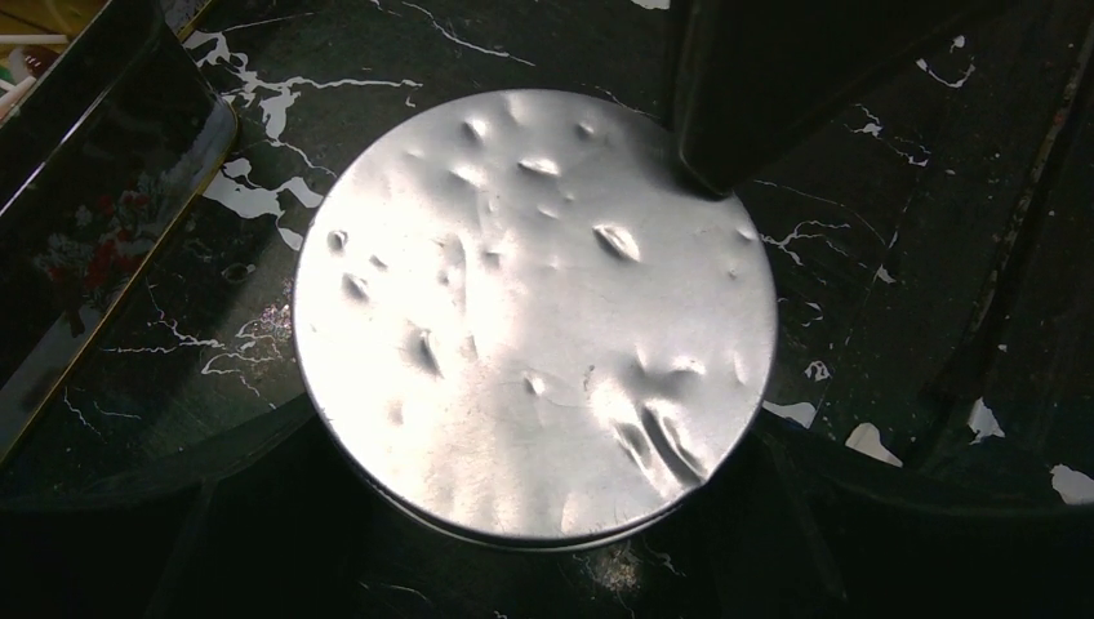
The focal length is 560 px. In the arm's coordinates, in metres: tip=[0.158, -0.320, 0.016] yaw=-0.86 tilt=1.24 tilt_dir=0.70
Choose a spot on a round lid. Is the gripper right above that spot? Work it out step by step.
Round lid: pixel (533, 303)
Spot straight below the gripper: (528, 381)
Offset right in the image ~ -0.001 m
Offset up in the image ~ -0.002 m
Image right, in the arm's axes = (cos(yaw), sin(yaw)) = (cos(-0.86), sin(-0.86)) = (0.652, -0.758)
Image up, in the arm's axes = (-sin(yaw), cos(yaw)) = (0.758, 0.652)
Move = offset right * image right + offset up * image up = -0.001 * (0.652, -0.758) + (-0.002) * (0.758, 0.652) = (-0.002, -0.001) m
New position = tip + move = (0.158, -0.320) + (-0.002, -0.001) = (0.156, -0.321) m
Length of the move = sqrt((-0.002)**2 + (-0.001)**2) = 0.002 m
Lined up (within 0.02 m)? 0.002 < 0.02, so yes
